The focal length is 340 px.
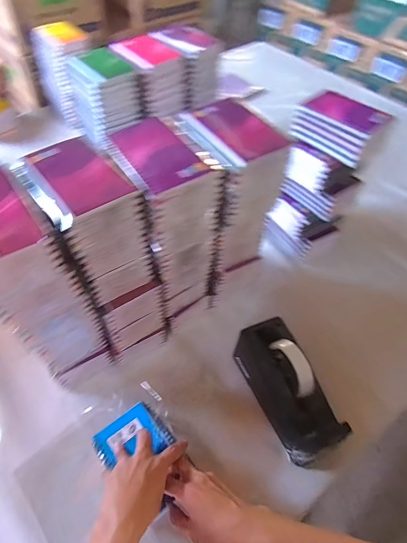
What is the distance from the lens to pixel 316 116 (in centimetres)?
60.3

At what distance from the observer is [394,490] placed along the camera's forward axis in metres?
1.180

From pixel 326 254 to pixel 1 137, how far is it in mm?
897

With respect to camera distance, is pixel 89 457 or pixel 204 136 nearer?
pixel 204 136

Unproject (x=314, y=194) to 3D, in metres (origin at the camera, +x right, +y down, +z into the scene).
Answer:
(0.199, -0.138, 0.661)

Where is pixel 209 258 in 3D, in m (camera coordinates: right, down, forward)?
(0.006, -0.019, 0.540)

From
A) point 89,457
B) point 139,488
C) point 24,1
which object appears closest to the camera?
point 139,488

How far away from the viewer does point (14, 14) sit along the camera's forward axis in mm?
1316

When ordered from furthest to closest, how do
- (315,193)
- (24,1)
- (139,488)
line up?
1. (24,1)
2. (315,193)
3. (139,488)

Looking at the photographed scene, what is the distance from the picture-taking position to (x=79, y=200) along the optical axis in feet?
1.129

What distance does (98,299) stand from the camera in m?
0.450

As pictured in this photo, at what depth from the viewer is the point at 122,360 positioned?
566 millimetres

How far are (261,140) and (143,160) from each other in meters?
0.143

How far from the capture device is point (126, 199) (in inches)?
14.34

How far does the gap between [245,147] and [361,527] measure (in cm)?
129.0

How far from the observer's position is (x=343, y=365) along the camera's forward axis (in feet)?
2.036

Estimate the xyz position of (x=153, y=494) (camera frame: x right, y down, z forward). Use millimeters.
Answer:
(-55, 241, 349)

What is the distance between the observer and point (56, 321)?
41.2cm

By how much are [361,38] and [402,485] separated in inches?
73.84

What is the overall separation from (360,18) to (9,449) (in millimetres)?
2098

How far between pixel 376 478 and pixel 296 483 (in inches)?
36.71

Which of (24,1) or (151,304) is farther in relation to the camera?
(24,1)

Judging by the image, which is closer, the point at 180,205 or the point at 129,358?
the point at 180,205
